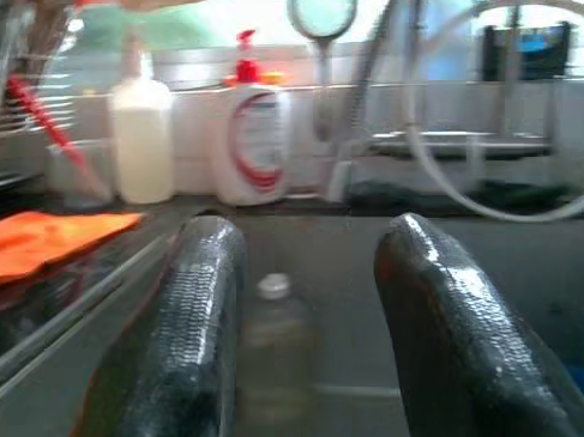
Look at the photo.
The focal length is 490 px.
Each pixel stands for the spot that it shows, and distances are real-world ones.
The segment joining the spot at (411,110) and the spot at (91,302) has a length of 35.1 centimetres.
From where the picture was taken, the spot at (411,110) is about 49.0 centimetres away.
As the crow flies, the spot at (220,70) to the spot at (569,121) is 42.3 centimetres.
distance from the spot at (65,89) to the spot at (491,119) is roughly 49.6 centimetres
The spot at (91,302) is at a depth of 31.2 centimetres.
